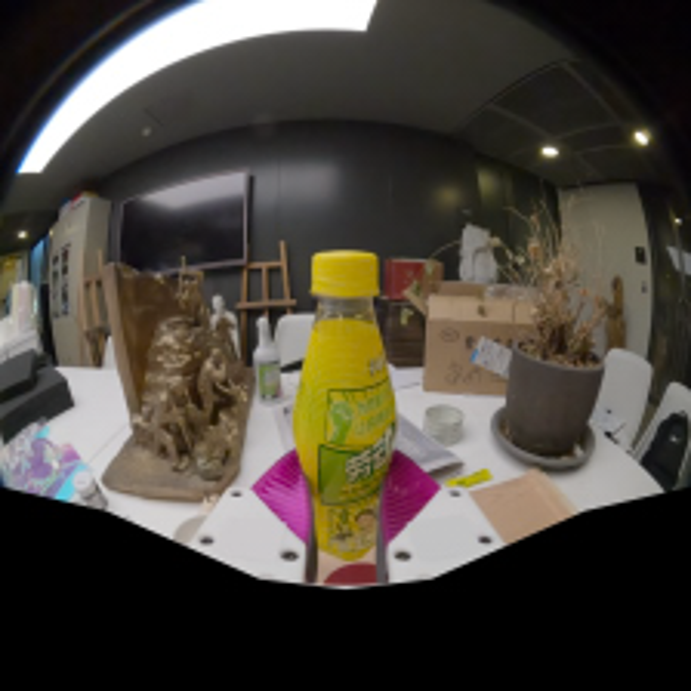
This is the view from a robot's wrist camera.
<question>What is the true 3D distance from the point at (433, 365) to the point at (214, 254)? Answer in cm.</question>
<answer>They're about 209.5cm apart.</answer>
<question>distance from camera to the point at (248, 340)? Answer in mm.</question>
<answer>It's about 2302mm away.</answer>
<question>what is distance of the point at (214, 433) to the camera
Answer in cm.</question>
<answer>Close to 45.1cm.</answer>
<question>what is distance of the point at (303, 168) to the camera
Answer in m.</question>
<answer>That's 2.032m.</answer>
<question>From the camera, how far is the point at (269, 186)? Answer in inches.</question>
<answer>80.1in or so.</answer>
